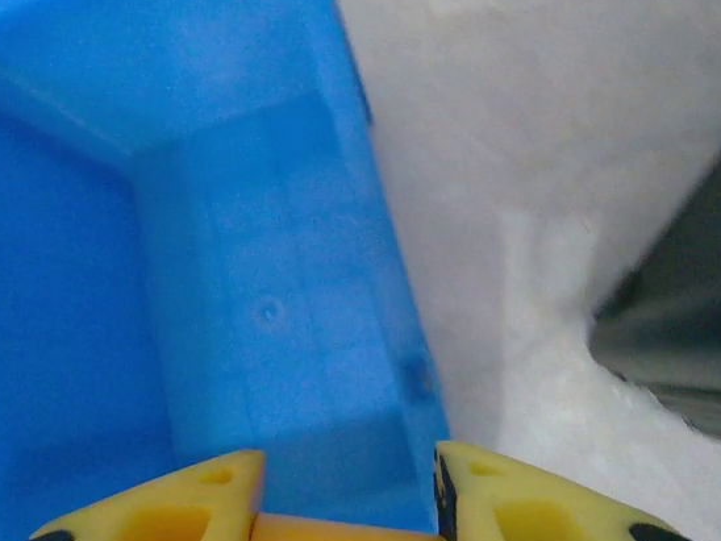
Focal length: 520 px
please estimate depth for the point at <62, 140>
Measure in cm. Reply in plain English. I'd estimate 23.5 cm.
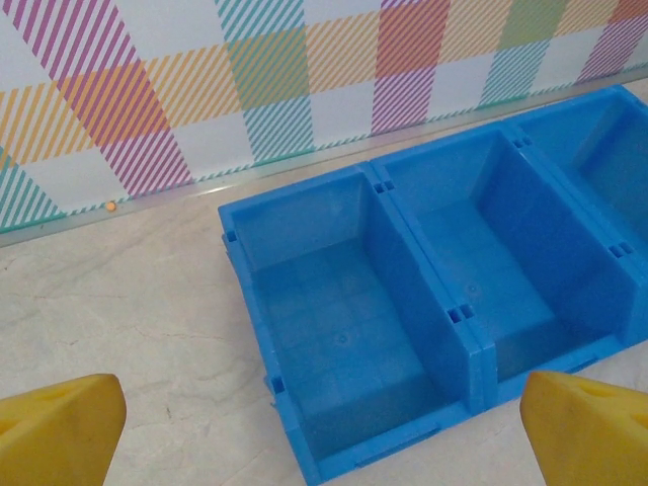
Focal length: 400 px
please estimate depth for the point at <279, 113>
Measure in cm. Reply in plain English. I'd estimate 50.8 cm.
